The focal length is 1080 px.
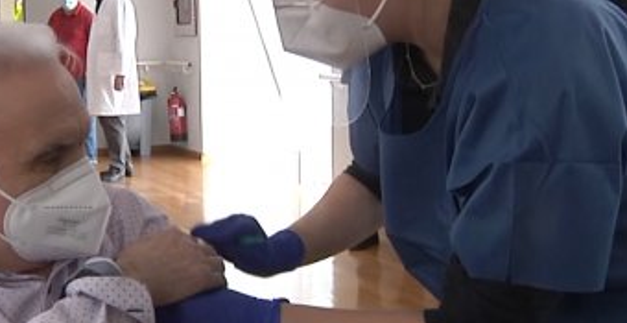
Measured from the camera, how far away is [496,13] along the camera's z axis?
3.29 ft

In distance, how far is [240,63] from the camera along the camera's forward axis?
367 inches

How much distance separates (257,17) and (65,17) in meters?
7.01

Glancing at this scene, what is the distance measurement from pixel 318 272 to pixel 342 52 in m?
3.75

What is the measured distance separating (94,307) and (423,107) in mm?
402

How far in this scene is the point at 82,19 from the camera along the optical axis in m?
8.21

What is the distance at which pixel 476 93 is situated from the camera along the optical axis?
3.21 feet

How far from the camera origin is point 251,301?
1.10 metres

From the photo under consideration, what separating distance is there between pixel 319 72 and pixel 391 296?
3104 mm

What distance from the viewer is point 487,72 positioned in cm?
98

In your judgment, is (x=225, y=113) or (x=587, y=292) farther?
(x=225, y=113)

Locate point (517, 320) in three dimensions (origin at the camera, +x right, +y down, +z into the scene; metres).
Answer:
(0.18, 0.14, 0.96)

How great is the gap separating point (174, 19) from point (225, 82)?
882 mm

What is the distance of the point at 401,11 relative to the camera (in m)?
1.07

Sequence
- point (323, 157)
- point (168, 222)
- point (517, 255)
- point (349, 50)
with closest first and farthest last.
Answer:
point (517, 255)
point (349, 50)
point (168, 222)
point (323, 157)

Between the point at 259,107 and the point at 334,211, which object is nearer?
the point at 334,211

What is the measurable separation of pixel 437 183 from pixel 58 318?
418 mm

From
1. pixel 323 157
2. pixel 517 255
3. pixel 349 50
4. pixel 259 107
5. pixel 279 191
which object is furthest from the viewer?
pixel 259 107

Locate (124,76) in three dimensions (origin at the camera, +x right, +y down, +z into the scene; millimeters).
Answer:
(-1374, -617, 7792)

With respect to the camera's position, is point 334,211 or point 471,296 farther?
point 334,211

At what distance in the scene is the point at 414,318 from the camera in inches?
40.1

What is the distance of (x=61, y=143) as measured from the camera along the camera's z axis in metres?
1.24

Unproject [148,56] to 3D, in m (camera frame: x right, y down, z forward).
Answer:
(-1.54, -0.98, 9.99)
